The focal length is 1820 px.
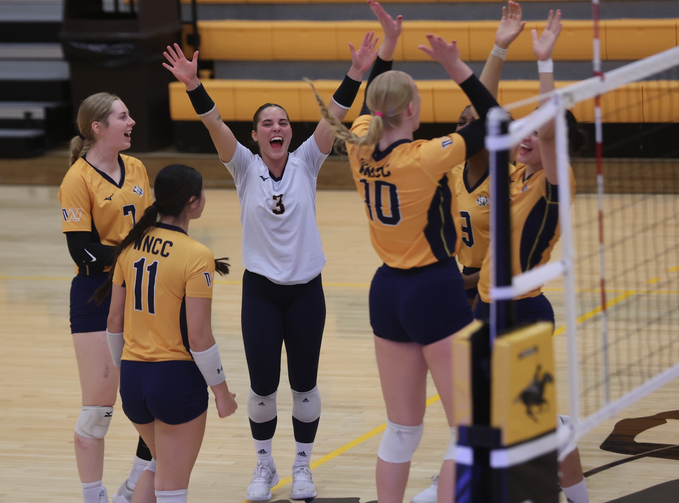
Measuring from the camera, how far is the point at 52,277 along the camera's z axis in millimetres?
16397

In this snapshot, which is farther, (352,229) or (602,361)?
(352,229)

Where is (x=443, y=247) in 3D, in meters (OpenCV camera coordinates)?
(0.36, -0.01, 6.36)

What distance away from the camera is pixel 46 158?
23.2 meters

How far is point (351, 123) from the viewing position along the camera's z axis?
22.9 metres

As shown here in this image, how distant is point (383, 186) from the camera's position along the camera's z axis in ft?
20.7

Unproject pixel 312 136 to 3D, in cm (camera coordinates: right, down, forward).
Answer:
(-13, -53, 833)

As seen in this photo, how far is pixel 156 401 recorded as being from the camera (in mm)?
6503

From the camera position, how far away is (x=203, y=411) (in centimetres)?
671

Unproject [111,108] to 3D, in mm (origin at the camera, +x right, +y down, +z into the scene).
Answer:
(-1002, -629, 7994)

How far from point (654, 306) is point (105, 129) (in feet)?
21.1

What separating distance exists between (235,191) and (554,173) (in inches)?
618

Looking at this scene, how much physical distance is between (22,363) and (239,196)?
14.4 ft

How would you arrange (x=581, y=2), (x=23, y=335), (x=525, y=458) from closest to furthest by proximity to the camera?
(x=525, y=458)
(x=23, y=335)
(x=581, y=2)

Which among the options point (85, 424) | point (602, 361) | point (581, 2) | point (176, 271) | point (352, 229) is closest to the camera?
point (176, 271)

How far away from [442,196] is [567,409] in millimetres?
3841

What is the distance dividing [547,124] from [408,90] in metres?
0.50

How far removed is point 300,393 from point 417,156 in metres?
2.49

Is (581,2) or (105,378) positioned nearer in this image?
(105,378)

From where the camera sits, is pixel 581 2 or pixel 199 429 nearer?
pixel 199 429

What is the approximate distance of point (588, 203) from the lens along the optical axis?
747 inches

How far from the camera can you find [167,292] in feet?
21.4

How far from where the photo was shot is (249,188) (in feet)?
26.9
